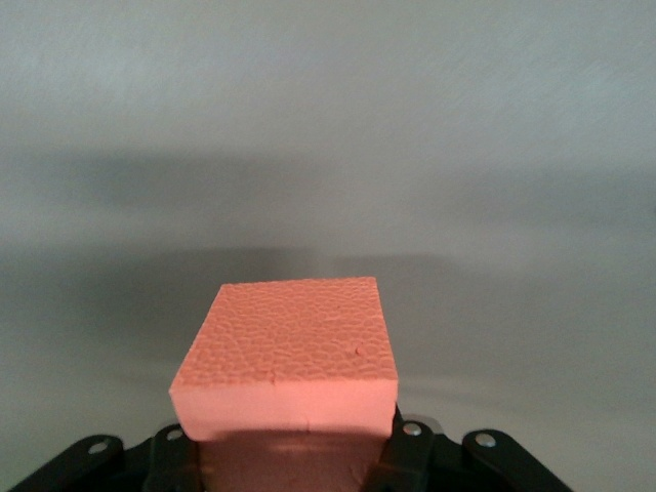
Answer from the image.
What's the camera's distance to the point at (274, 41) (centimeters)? approximately 20.0cm
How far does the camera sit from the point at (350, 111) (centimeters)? approximately 21.3cm
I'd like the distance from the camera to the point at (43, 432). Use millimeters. approximately 281mm
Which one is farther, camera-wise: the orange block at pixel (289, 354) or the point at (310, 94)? the point at (310, 94)
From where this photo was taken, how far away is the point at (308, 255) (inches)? approximately 9.3in
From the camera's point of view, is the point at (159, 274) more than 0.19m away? yes
